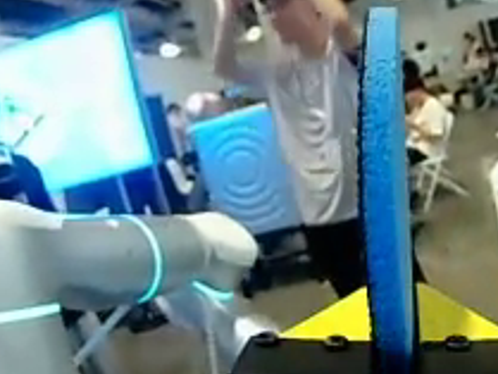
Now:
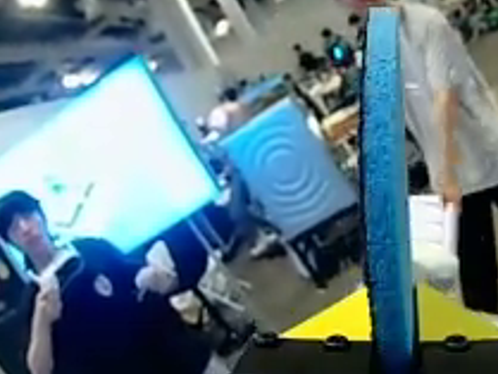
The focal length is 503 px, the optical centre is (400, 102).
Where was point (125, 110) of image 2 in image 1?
[92, 55]
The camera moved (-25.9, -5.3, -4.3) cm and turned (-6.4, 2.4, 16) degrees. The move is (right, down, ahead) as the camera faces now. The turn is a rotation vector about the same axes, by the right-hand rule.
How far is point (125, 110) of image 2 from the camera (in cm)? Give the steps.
Same point in image 1: (92, 55)
Lens distortion: too large to triangulate
Depth by eye ≈ 177.4 cm
